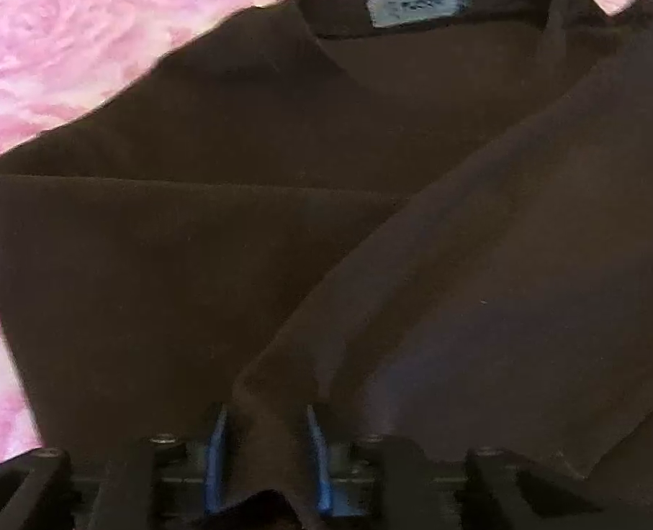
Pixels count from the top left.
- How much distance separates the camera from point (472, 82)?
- 0.255 metres.
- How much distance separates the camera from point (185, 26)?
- 0.278 metres.
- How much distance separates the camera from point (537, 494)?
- 0.080 metres.
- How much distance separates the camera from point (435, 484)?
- 0.087 metres.
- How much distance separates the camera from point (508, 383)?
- 0.166 metres.
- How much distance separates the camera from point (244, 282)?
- 0.201 metres.
